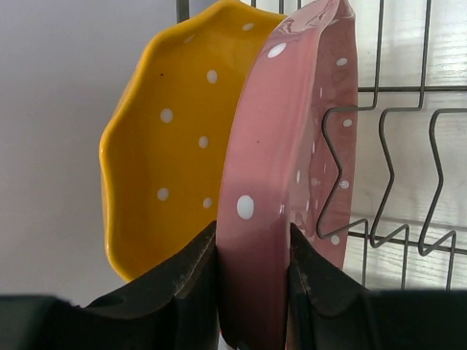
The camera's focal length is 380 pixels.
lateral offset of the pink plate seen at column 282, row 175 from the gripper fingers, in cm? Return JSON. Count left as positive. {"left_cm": -0.9}
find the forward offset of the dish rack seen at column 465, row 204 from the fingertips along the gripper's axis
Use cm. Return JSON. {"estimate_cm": 7.9}
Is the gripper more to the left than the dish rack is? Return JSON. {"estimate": true}
